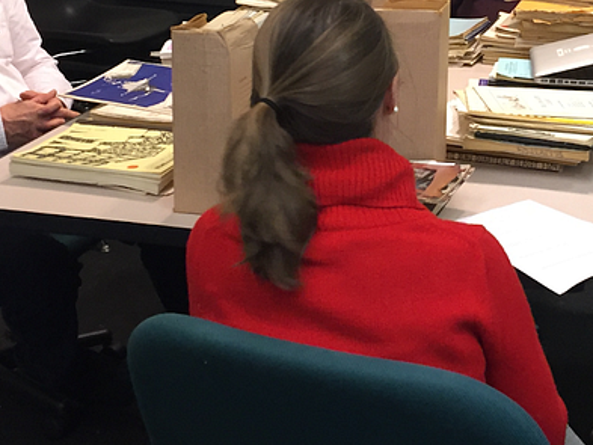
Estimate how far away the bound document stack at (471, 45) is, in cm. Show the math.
Endpoints: (467, 17), (467, 66)
Actual span ~ 12.5 cm
Apparent span = 66 - 17 = 49 px
Focal length ~ 1070 px
Distance = focal length * actual span / apparent span = 1070 * 12.5 / 49 = 273.0 cm
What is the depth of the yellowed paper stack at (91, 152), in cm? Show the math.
Endpoints: (14, 152), (173, 172)
Actual span ~ 29.5 cm
Apparent span = sqrt((173 - 14)**2 + (172 - 152)**2) = 160 px
Distance = focal length * actual span / apparent span = 1070 * 29.5 / 160 = 197.3 cm
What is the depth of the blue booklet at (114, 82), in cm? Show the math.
Endpoints: (74, 88), (168, 97)
Actual span ~ 20.3 cm
Apparent span = sqrt((168 - 74)**2 + (97 - 88)**2) = 94 px
Distance = focal length * actual span / apparent span = 1070 * 20.3 / 94 = 231.1 cm
